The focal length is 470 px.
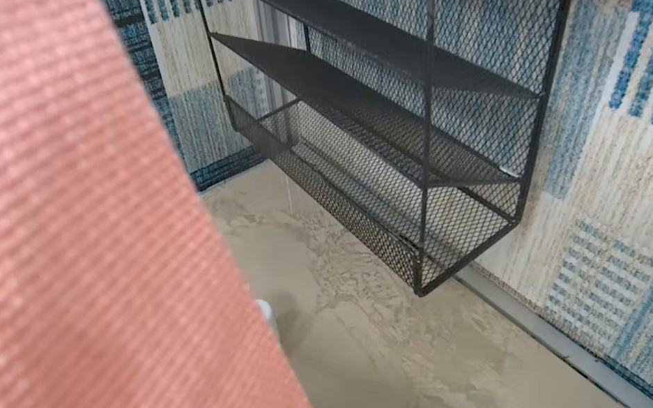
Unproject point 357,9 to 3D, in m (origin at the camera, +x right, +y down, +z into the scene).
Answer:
(0.029, -0.177, 0.492)

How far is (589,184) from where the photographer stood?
390 millimetres

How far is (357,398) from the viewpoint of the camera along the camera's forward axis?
1.295 feet

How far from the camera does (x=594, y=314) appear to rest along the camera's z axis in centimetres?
42.2

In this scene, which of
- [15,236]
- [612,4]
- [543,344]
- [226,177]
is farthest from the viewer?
[226,177]

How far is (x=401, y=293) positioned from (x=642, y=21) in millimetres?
283

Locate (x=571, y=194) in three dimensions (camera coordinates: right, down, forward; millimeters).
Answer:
(206, -5, 406)

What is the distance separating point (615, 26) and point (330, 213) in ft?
1.07

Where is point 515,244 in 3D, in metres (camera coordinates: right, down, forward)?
(0.186, 0.040, 0.469)

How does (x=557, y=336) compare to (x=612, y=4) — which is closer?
(x=612, y=4)

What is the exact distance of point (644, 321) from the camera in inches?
15.25

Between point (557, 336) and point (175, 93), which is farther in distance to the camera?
point (175, 93)

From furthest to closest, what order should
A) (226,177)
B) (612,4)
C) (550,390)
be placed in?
(226,177), (550,390), (612,4)

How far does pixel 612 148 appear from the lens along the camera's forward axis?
0.37 metres

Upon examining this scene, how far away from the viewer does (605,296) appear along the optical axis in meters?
0.41

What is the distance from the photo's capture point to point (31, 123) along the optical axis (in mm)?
50

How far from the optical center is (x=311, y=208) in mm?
599

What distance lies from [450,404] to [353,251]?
197 millimetres

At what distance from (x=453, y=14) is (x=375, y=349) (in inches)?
11.31

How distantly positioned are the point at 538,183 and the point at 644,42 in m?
0.13

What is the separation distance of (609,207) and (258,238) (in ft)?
1.17

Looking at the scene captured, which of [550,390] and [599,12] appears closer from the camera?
[599,12]

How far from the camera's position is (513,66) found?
39.5 centimetres
